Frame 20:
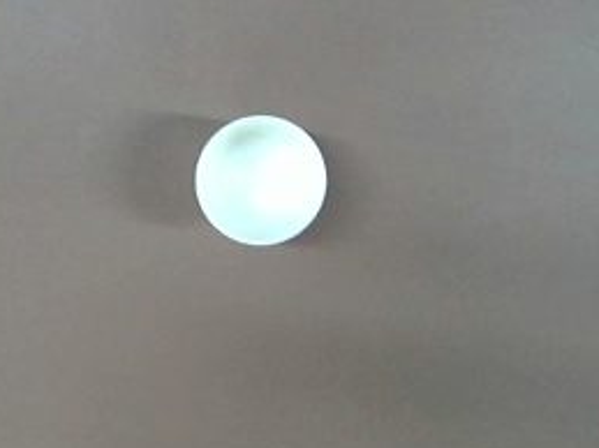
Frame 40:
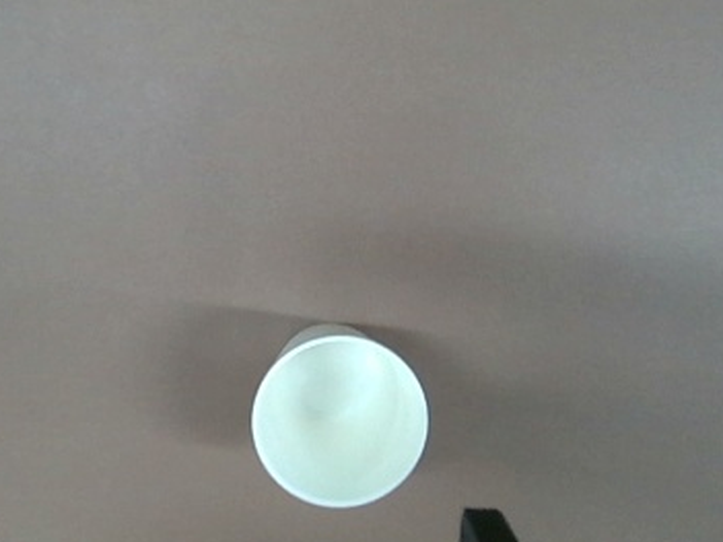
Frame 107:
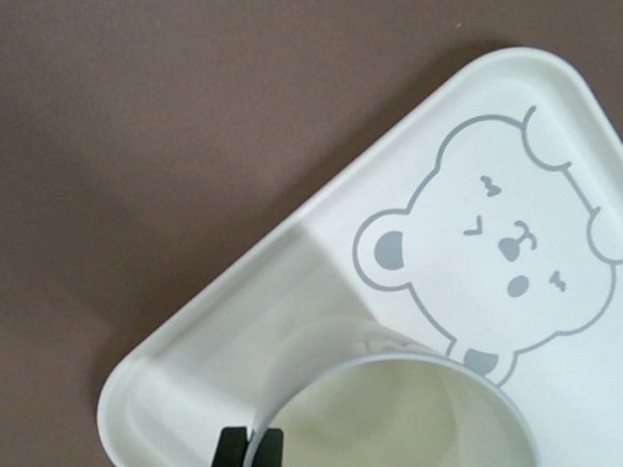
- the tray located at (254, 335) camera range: 21 cm
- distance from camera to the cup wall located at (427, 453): 19 cm
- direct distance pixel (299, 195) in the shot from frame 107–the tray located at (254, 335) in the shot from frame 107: 6 cm
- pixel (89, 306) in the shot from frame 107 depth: 20 cm
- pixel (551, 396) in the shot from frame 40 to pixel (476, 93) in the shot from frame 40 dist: 17 cm
